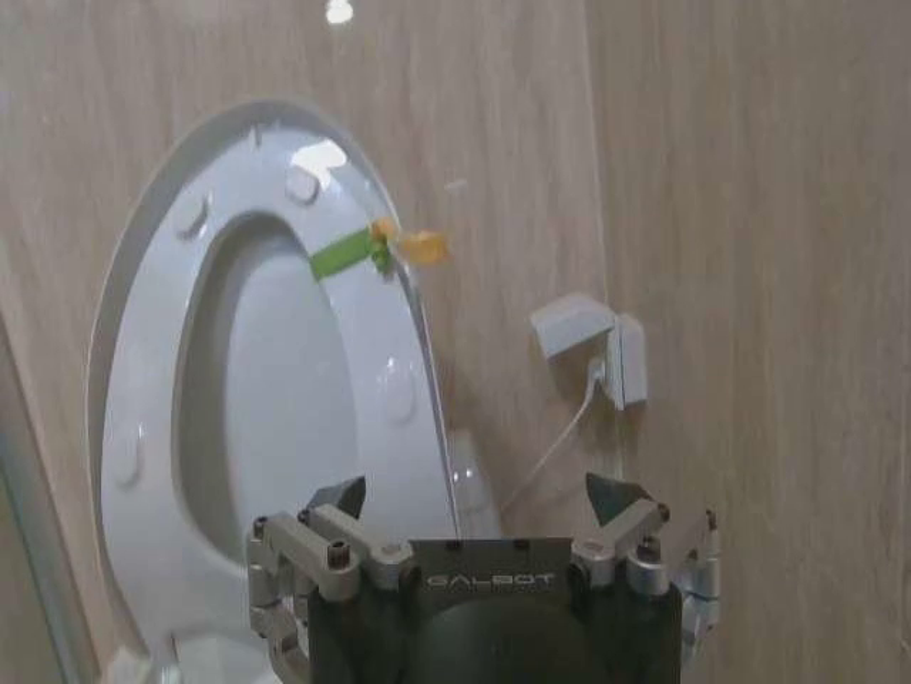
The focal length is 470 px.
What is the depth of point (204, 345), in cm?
52.3
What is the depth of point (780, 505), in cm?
44.7
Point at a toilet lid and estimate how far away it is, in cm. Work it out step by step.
Pixel: (264, 384)
Endpoints: (88, 400), (427, 347)
Size in pixels = √((427 - 88)² + (400 - 347)²) = 343 px
True size ≈ 36.3 cm
Depth = focal length · true size / size in pixels = 470 · 36.3 / 343 = 49.7 cm
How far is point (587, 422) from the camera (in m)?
0.857
